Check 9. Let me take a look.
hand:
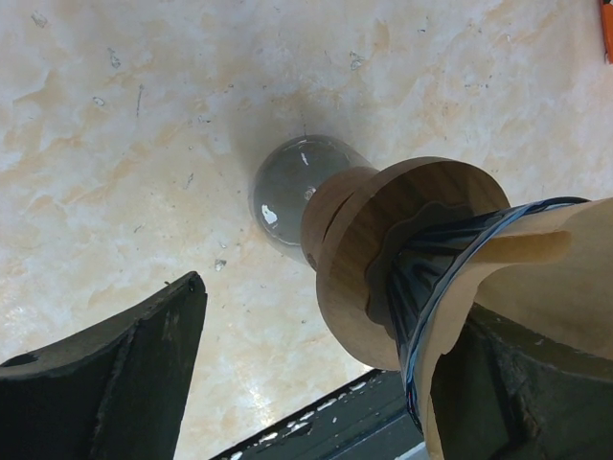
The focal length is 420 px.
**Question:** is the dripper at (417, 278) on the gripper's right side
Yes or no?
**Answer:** Yes

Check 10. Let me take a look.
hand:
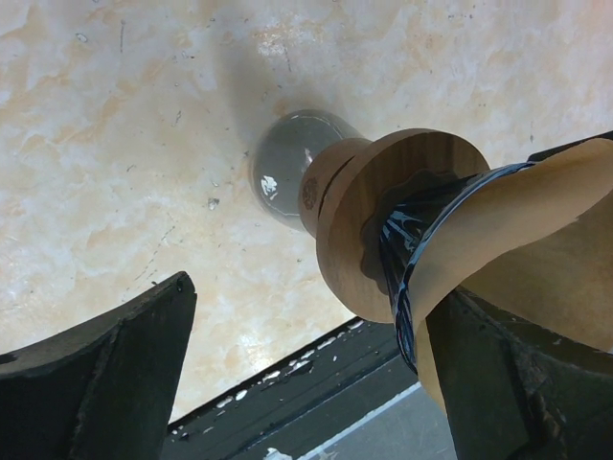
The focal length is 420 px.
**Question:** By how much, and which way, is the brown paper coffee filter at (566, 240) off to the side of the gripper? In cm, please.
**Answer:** For the brown paper coffee filter at (566, 240): 9.9 cm right.

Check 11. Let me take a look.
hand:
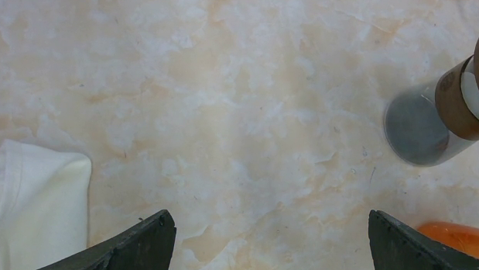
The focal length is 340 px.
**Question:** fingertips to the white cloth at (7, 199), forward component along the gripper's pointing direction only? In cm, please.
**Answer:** I'd say 4.9 cm.

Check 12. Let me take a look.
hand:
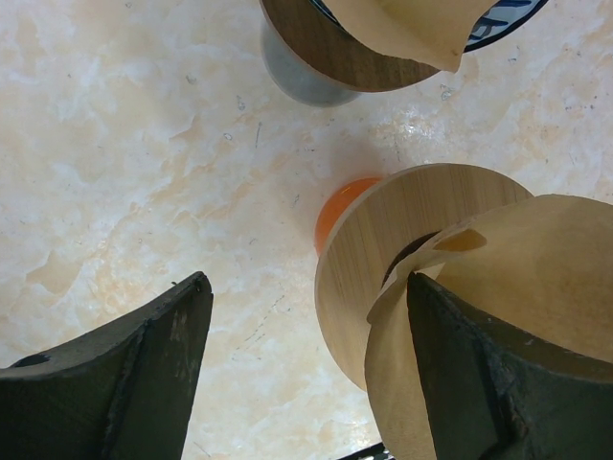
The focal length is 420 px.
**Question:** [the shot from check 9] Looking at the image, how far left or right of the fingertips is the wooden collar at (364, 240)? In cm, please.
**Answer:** About 2.2 cm right, I think.

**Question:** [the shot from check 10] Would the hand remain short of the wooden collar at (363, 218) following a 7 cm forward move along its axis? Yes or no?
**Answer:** No

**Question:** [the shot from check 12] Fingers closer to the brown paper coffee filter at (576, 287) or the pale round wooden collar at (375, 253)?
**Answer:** Closer one's the pale round wooden collar.

